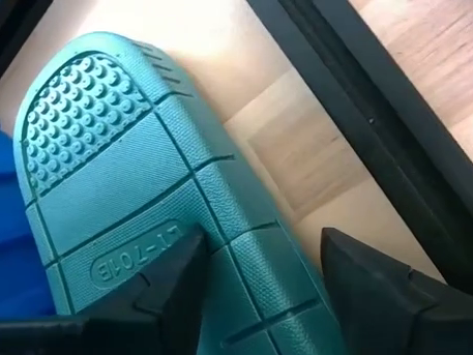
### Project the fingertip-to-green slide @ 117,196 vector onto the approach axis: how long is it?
0.9 cm or so.

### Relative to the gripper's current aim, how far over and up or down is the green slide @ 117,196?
It needs 5.2 cm to the left and 1.2 cm up.

